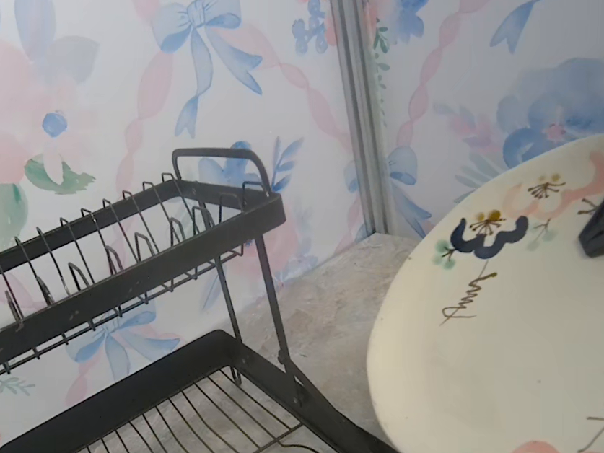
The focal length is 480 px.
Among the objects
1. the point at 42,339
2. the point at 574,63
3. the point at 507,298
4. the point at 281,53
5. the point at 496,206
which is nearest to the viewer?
the point at 42,339

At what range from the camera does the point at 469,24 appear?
0.734 metres

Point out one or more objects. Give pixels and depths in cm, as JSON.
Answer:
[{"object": "cream plate", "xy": [552, 347], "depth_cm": 28.2}]

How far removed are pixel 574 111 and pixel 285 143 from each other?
1.171ft

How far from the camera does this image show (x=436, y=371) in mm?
317

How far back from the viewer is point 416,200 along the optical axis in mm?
891

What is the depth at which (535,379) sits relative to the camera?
276 millimetres

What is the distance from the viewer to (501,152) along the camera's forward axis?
76.0cm

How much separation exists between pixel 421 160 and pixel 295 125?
20.5cm

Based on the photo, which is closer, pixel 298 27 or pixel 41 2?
pixel 41 2

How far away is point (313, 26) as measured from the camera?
2.682 ft

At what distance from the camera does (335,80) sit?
2.811 feet

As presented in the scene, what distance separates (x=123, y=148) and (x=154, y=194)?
0.188 meters

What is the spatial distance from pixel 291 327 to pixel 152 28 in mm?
414

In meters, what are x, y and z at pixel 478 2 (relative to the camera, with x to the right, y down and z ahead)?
(0.202, -0.250, 0.716)

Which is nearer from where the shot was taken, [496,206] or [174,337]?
[496,206]

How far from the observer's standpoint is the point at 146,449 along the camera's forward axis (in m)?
0.463

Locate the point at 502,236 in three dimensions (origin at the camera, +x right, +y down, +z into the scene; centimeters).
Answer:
(11.9, 0.9, 34.4)
